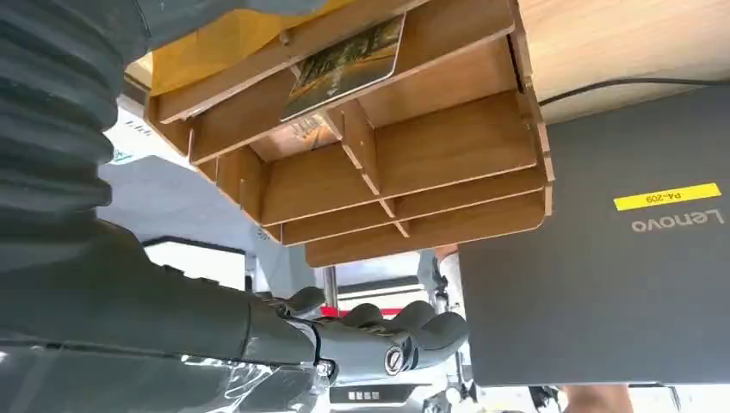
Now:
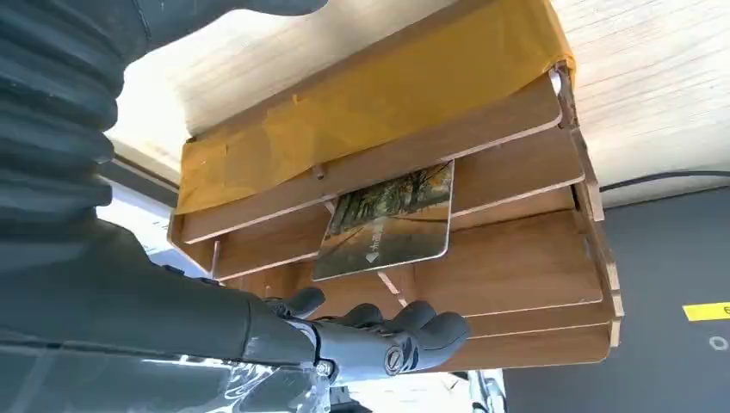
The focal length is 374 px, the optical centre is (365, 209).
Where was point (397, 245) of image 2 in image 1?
[353, 79]
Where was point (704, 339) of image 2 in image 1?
[628, 224]
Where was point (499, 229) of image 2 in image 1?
[452, 113]
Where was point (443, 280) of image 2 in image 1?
[402, 161]
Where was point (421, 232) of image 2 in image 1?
[374, 66]
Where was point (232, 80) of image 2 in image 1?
out of view
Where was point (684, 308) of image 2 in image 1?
[615, 200]
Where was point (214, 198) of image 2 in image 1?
[187, 77]
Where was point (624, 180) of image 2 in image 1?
[570, 89]
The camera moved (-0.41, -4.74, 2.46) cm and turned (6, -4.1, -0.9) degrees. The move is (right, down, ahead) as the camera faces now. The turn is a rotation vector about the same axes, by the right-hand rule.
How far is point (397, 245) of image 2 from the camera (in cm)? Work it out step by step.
Same point in image 1: (353, 79)
Lens distortion: small
Without the rotation = (353, 79) rotated by (-6, 4.1, 0.9) degrees = (381, 122)
Parallax in y = 122 - 245 = -123 px
Pixels from centre = 122 - 209 = -87 px
Depth = (focal length × move down - pixels from centre × move ahead) / parallax = (374 × (-4.74) - (-87) × 2.46) / (-123) = (-1772.76 - (-214.02)) / (-123) = -1558.74 / (-123) = 12.7 cm
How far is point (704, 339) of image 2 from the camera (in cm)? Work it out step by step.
Same point in image 1: (628, 224)
Lens distortion: small
Without the rotation = (628, 224) rotated by (-6, 4.1, 0.9) degrees = (673, 270)
Parallax in y = 270 - 339 = -69 px
Pixels from centre = 270 - 209 = 61 px
Depth = (focal length × move down - pixels from centre × move ahead) / parallax = (374 × (-4.74) - 61 × 2.46) / (-69) = (-1772.76 - 150.06) / (-69) = -1922.82 / (-69) = 27.9 cm
